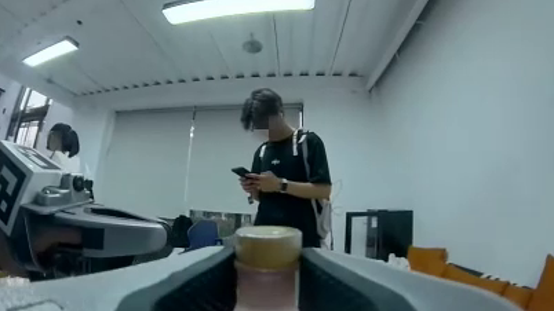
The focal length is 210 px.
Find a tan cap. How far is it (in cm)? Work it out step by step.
Pixel: (263, 248)
Endpoints: (234, 247), (301, 247)
Span in pixels = 301 - 234 = 67 px
Real span ~ 3.4 cm
Depth = focal length * real span / span in pixels = 210 * 3.4 / 67 = 10.7 cm
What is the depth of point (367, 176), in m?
2.767
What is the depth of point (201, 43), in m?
2.470
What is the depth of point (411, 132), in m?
2.042
